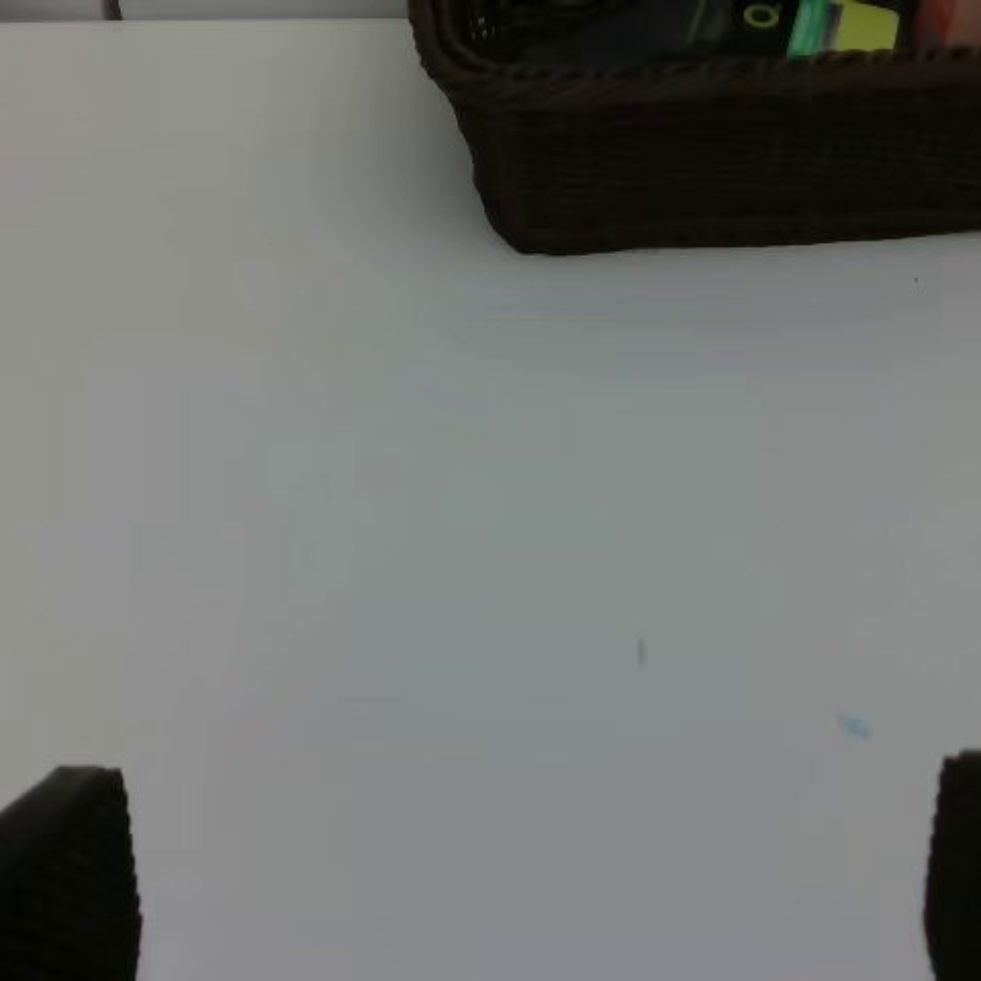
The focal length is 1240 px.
How much should the end effector move right or left, up or down, and forward or back to get to the dark basket at pixel 749,164?
Right 0.099 metres; up 0.004 metres; forward 0.402 metres
